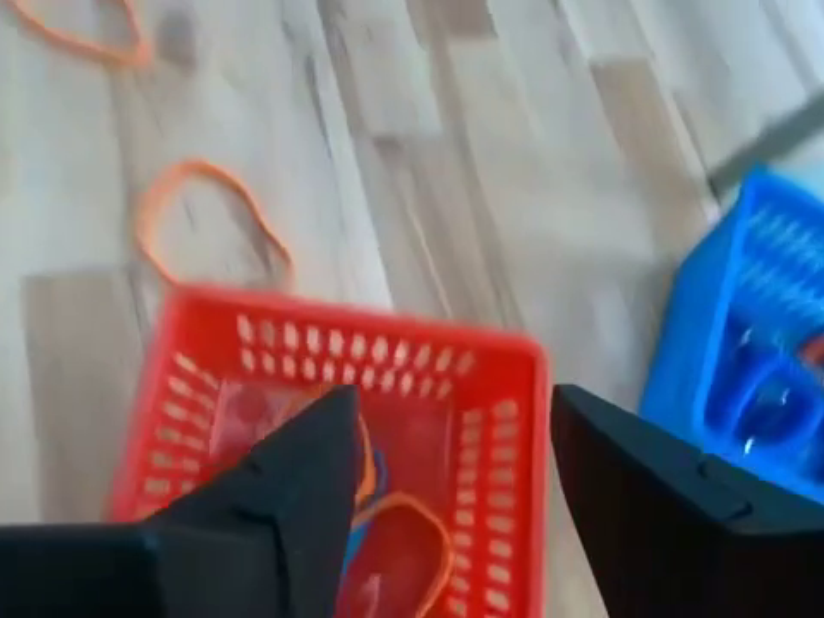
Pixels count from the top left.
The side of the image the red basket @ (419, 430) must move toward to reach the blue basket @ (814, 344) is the right.
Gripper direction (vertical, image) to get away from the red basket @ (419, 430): up.
